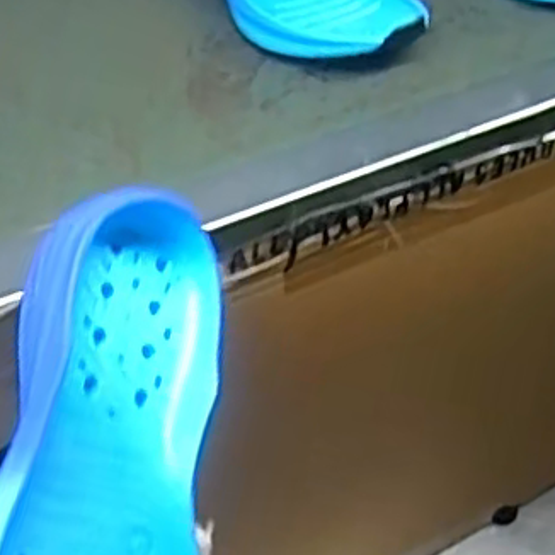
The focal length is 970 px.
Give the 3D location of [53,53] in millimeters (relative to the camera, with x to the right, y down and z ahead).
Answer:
(-138, -138, 592)

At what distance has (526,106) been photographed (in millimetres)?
542

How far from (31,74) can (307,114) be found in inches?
6.62

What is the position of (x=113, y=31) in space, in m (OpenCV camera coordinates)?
(-0.106, -0.158, 0.616)

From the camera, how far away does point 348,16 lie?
1.953 feet

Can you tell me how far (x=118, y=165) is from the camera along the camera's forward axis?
50.5 centimetres

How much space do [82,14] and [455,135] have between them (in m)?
0.270

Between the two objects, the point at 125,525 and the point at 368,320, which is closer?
the point at 125,525

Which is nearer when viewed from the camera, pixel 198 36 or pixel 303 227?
pixel 303 227

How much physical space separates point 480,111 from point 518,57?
70 millimetres

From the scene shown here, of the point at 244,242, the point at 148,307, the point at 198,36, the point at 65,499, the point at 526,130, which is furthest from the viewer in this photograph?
the point at 198,36

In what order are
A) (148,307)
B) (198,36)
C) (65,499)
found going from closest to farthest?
(65,499) < (148,307) < (198,36)

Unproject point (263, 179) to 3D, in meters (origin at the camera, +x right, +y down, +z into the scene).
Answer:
(-0.007, -0.050, 0.493)

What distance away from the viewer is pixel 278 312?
0.641 meters

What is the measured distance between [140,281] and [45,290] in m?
0.044

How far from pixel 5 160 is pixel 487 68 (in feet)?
0.933

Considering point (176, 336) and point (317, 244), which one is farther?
point (317, 244)

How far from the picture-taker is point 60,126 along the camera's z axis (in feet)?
1.740

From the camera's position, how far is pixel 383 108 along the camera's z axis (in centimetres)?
54.9

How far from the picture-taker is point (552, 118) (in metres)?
0.557

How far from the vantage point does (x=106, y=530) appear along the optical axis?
36.6 cm

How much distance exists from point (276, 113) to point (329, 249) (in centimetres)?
9.2

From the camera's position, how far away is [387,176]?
51.0 centimetres
